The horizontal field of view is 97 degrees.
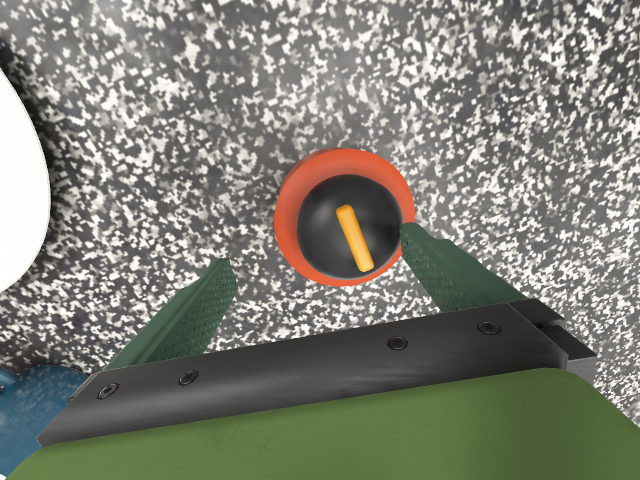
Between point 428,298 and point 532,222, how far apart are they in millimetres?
125

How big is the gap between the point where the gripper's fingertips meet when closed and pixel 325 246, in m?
0.012

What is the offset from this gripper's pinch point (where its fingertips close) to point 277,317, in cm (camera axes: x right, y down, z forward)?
(-4.1, 6.7, 10.4)

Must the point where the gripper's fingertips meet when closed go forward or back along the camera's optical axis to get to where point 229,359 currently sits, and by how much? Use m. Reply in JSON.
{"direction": "back", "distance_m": 0.114}

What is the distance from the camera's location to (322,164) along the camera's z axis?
0.621 ft

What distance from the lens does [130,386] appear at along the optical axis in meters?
0.070

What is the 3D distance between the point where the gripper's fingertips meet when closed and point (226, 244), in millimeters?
111

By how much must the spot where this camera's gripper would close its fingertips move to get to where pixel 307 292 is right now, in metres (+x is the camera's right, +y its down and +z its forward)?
(-0.010, 0.041, 0.098)

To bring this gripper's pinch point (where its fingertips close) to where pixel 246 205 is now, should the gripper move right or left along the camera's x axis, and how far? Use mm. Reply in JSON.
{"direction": "left", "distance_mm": 62}

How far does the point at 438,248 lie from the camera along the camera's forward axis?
0.434ft

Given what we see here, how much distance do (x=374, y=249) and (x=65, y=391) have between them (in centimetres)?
31.7

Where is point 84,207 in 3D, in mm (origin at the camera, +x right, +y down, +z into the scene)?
(-198, -27, 238)

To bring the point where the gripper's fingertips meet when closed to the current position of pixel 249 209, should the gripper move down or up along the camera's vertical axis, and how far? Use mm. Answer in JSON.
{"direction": "up", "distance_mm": 39}

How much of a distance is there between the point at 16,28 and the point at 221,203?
176 millimetres

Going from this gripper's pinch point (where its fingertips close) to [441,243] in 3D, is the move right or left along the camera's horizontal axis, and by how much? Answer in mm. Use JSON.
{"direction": "right", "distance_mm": 61}

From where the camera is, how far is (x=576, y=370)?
0.066 meters

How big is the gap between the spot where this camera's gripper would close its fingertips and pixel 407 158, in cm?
13.0

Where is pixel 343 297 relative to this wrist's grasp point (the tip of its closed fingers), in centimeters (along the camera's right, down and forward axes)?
(2.7, 4.7, 10.3)

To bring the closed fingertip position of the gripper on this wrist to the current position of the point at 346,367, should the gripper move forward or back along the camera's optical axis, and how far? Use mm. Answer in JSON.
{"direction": "back", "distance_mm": 124}

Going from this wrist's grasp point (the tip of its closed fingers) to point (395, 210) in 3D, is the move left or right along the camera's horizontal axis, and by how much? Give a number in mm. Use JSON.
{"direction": "right", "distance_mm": 51}
